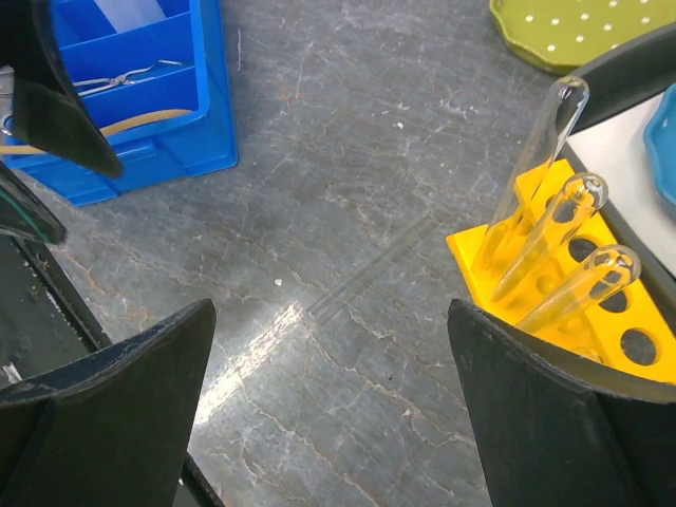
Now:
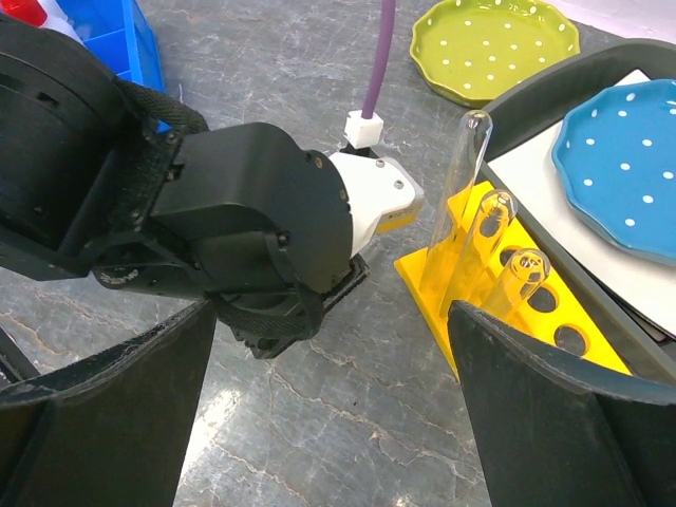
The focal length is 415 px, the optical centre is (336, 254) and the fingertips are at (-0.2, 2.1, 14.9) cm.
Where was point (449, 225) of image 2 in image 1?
[515, 205]
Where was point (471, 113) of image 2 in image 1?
[564, 81]
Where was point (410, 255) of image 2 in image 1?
[465, 231]
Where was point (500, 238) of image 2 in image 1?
[576, 227]
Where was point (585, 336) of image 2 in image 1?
[656, 342]
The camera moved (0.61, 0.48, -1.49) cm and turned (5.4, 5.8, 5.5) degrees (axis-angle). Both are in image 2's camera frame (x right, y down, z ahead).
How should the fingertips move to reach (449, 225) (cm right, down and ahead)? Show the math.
In image 1: (515, 205)
Lens distortion: small, but the shift is too small to rely on once the turn is undone
Depth ≈ 28.9 cm
Right of the camera = (x - centre x) * depth / focal length = (449 - 336) * 28.9 / 415 = 7.9 cm
Down from the camera = (y - centre y) * depth / focal length = (225 - 254) * 28.9 / 415 = -2.0 cm
Offset = (right, down, depth) - fingertips = (7.9, -2.0, 28.9) - (-0.2, 2.1, 14.9) = (8.1, -4.1, 14.0) cm
If I closed now, would that point be between the fingertips? no
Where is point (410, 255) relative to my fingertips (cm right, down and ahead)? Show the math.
In image 1: (465, 231)
Lens distortion: small
With the camera's turn undone = (465, 231) rotated by (-5.4, -5.8, -5.5) degrees = (419, 260)
Shift in x = 419 - 410 = 9 px, too small to triangulate
Depth ≈ 38.3 cm
Right of the camera = (x - centre x) * depth / focal length = (410 - 336) * 38.3 / 415 = 6.8 cm
Down from the camera = (y - centre y) * depth / focal length = (255 - 254) * 38.3 / 415 = 0.1 cm
Offset = (right, down, depth) - fingertips = (6.8, 0.1, 38.3) - (-0.2, 2.1, 14.9) = (7.0, -2.0, 23.4) cm
If I closed now, would that point be between the fingertips? no
